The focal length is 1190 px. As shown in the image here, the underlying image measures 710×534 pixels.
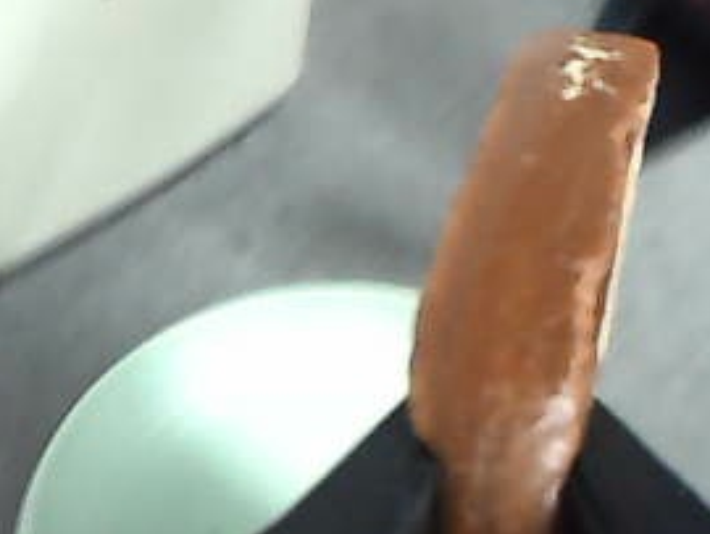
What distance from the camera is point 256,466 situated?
1.370 feet

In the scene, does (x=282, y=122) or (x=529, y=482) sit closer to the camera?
(x=529, y=482)

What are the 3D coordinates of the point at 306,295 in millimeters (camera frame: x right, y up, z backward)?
(-18, -10, -445)

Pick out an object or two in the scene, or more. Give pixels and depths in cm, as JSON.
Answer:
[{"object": "bread", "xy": [529, 295], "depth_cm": 10.4}]

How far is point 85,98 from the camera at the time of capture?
42.1 centimetres

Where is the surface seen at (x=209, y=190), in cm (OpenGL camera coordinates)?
(-6.1, 3.2, -51.1)

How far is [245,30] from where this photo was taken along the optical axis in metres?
0.473

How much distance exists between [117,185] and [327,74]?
144 millimetres

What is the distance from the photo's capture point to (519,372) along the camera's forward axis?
102 mm

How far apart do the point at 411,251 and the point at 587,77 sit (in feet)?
1.245

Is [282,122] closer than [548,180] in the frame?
No

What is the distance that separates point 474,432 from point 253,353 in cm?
33.7

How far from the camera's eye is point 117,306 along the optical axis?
0.464 m

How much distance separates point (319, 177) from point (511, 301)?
42.4 centimetres

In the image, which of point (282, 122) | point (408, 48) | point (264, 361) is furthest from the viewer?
point (408, 48)

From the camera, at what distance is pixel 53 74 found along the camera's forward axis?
15.80 inches

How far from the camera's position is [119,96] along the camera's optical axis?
435 mm

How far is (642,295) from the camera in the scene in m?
0.500
